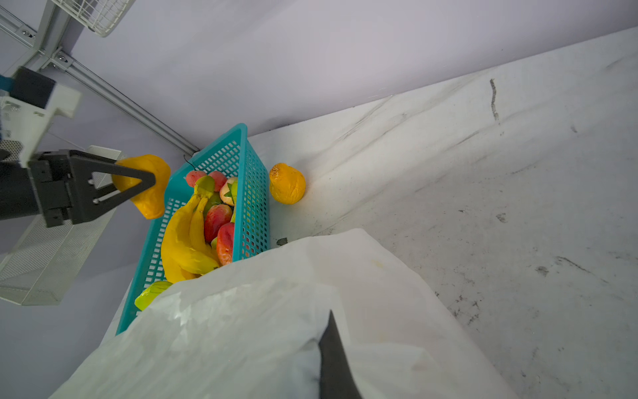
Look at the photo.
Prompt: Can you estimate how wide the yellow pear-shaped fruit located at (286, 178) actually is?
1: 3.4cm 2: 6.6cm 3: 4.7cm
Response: 2

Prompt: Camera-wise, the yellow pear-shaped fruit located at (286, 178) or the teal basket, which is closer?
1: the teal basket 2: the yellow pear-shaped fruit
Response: 2

